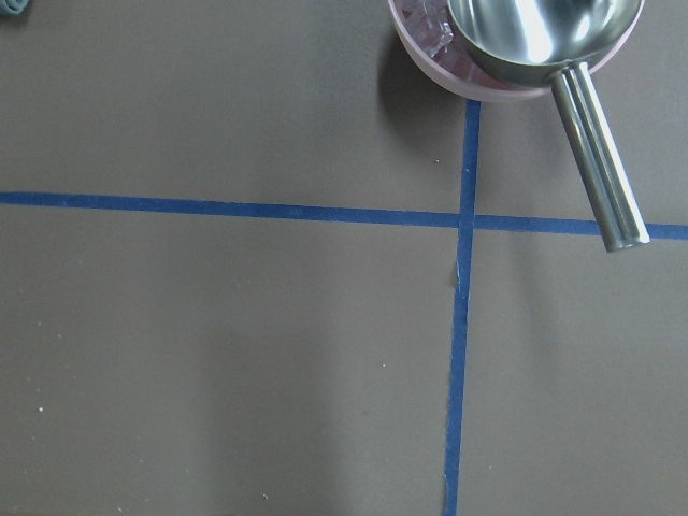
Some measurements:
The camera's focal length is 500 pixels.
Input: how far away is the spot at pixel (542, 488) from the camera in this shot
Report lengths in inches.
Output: ~13.5in
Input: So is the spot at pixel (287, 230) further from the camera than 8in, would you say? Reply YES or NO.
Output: YES
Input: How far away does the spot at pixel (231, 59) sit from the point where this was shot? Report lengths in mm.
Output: ~357mm
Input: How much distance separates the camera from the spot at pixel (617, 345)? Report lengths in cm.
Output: ~34.2cm
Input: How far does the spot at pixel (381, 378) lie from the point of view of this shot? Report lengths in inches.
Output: ~13.7in
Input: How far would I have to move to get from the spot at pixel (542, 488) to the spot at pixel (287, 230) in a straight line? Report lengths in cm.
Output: ~25.1cm
